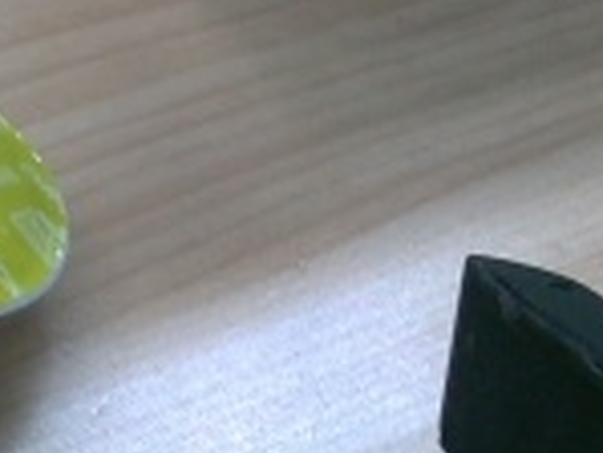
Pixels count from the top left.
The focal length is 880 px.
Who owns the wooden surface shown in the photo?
The photo cannot show that.

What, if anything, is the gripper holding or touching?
Nothing visible.

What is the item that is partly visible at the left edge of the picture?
A yellow-green object with a rounded edge.

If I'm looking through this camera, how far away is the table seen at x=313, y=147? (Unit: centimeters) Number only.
19.3

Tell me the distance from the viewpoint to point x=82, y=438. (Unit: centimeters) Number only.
13.7

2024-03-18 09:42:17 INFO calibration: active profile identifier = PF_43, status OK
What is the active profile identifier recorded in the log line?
PF_43

